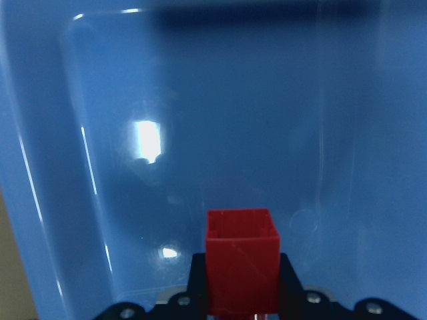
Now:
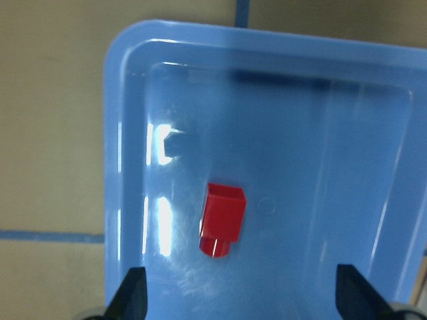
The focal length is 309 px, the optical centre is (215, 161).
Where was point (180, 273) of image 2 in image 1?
out of view
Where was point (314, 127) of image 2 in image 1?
[365, 84]
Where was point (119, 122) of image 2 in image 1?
[21, 140]
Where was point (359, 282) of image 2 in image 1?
on the gripper
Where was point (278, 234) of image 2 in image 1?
[329, 261]
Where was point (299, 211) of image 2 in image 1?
[355, 221]
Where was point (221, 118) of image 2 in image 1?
[209, 98]
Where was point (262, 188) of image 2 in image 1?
[295, 198]
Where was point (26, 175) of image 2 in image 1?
out of view
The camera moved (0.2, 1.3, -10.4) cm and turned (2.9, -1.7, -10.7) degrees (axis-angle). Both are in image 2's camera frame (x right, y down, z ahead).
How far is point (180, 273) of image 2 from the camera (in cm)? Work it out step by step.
Match in image 1: out of view, so can't triangulate
Depth ≈ 28.4 cm
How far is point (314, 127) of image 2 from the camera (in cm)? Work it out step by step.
Match in image 1: (365, 84)
Lens distortion: small
With the camera's turn undone = (365, 84) rotated by (-2.9, 1.7, 10.7) degrees = (385, 129)
Disparity in x = 385 - 314 = 71 px
Pixels from centre = 385 - 215 = 170 px
Depth = (focal length * move right - pixels from centre * move ahead) / disparity = (309 * 0.2 - 170 * (-10.4)) / 71 = (61.8 - (-1768)) / 71 = 1829.8 / 71 = 25.8 cm
